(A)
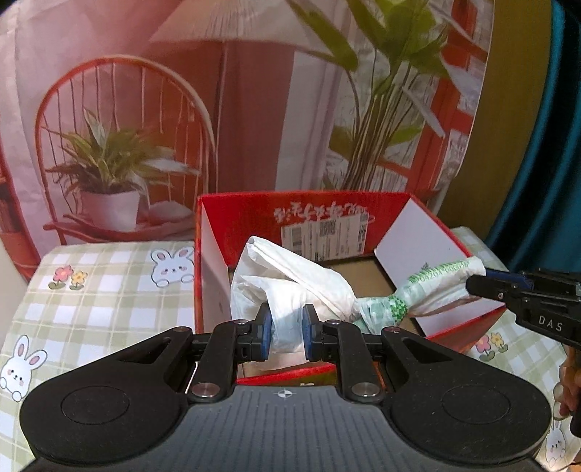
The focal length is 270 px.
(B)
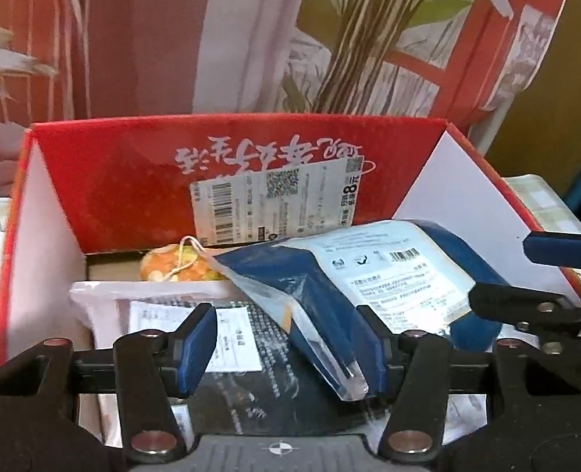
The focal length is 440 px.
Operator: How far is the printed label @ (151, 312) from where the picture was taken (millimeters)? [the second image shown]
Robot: approx. 236 millimeters
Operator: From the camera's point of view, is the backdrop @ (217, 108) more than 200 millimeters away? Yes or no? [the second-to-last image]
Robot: yes
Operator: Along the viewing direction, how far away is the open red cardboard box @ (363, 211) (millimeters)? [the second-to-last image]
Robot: approx. 370 millimeters
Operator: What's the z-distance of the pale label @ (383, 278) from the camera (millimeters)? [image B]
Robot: approx. 251 millimeters
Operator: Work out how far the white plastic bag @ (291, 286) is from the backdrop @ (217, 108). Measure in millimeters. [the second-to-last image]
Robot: approx. 350 millimeters
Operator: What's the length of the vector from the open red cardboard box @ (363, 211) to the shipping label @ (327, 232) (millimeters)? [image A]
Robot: approx. 60 millimeters
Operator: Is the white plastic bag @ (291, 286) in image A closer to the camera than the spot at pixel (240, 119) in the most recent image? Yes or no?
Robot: yes
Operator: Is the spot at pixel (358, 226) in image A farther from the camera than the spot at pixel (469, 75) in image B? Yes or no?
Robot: no
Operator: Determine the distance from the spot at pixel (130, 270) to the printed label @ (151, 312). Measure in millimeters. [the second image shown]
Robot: approx. 85 millimeters
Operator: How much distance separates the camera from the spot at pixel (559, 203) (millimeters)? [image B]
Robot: approx. 523 millimeters
